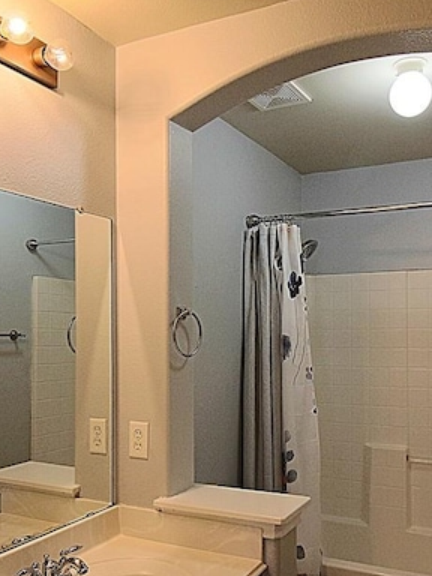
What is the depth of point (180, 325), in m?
1.907
